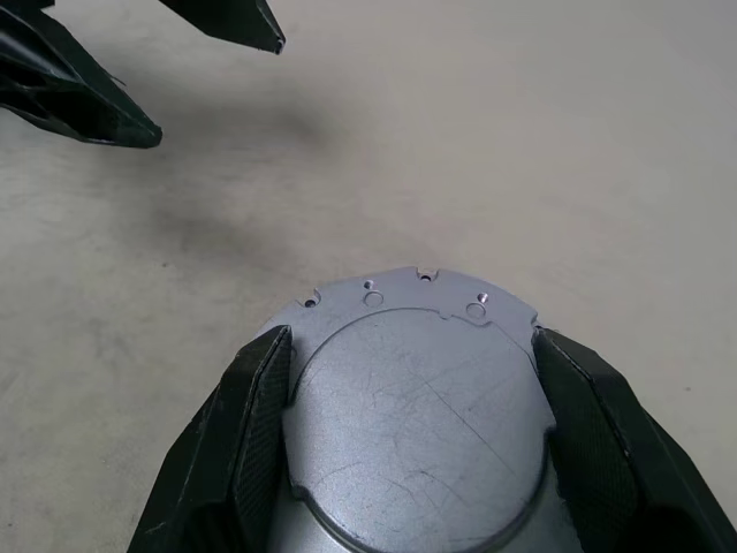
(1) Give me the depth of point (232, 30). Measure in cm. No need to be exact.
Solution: 16 cm.
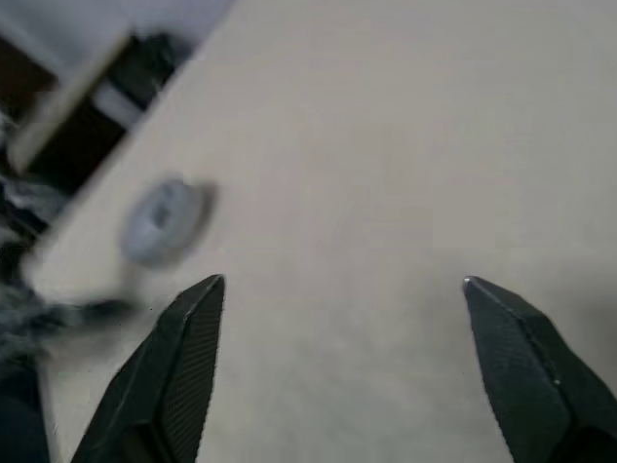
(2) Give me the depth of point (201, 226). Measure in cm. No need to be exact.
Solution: 31 cm.
